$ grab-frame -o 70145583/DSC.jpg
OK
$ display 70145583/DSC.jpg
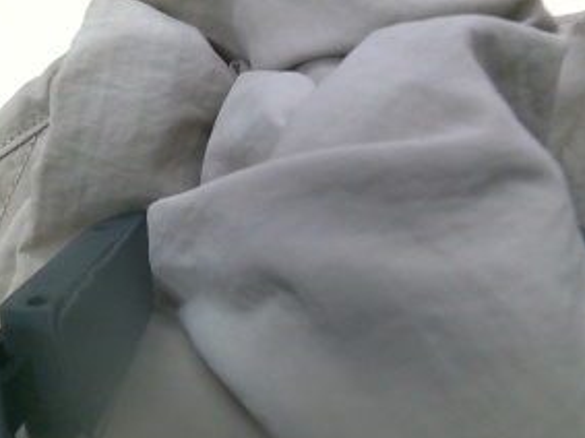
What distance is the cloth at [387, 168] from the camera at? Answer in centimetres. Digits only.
6.2
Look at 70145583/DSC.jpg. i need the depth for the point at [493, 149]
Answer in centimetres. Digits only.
6.2
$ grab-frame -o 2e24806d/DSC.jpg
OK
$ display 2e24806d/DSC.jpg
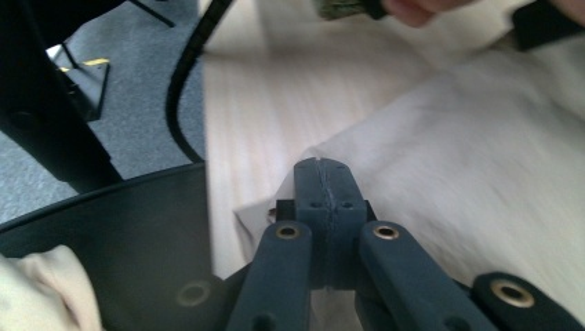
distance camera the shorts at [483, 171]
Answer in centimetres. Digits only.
11.8
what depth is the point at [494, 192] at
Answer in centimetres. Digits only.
11.0
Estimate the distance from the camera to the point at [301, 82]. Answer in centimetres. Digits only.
17.8
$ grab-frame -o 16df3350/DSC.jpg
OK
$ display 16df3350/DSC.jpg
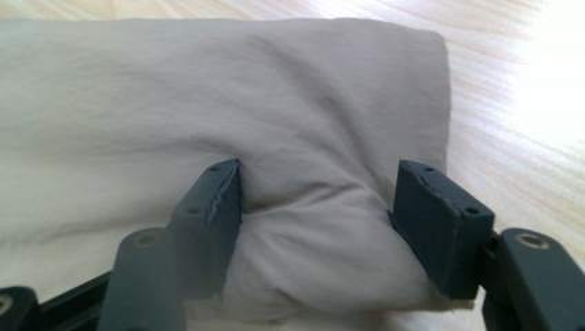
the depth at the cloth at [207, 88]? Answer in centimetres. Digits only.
13.2
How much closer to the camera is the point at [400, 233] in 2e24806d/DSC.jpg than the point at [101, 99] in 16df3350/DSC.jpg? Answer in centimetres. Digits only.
6.8
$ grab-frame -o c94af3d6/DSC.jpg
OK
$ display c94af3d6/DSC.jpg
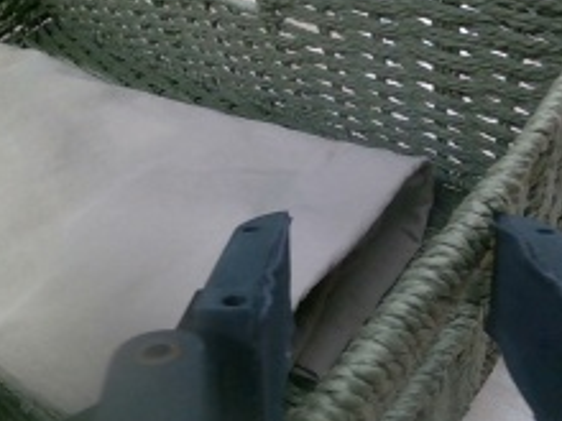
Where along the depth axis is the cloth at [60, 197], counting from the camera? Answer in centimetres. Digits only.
24.7
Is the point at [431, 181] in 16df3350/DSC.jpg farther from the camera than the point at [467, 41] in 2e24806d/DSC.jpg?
No.
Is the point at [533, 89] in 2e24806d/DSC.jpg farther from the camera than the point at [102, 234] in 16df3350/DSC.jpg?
Yes.
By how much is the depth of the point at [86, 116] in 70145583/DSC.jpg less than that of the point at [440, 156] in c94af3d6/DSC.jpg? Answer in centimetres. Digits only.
13.0
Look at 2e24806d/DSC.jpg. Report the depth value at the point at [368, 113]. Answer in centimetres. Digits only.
16.1
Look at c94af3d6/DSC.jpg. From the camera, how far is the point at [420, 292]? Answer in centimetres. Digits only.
8.4
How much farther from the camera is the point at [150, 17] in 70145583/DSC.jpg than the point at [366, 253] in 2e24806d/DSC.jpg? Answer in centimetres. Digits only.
2.3
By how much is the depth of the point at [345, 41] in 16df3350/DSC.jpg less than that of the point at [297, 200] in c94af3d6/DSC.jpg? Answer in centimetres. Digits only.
6.0
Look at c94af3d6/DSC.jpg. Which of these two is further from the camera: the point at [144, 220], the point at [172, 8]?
point at [172, 8]
